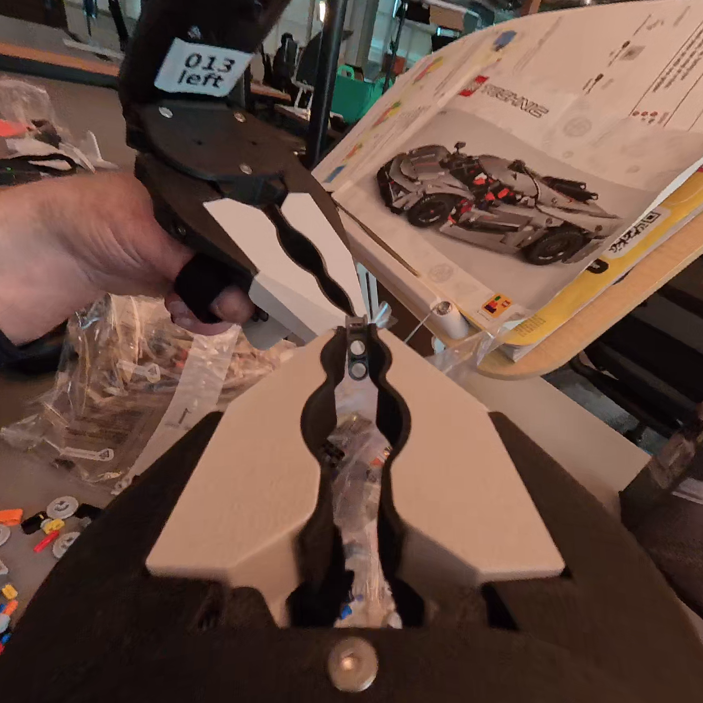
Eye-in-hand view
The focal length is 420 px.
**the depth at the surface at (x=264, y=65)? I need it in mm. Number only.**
4274

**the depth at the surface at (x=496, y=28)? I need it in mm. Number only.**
510

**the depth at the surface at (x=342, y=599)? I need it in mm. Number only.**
280

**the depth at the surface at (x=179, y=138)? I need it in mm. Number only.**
196

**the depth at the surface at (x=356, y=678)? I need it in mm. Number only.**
51

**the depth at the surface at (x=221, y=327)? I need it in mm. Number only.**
261

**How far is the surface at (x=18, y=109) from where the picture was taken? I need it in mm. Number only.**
861

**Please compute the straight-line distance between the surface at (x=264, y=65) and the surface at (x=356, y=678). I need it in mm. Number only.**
5138

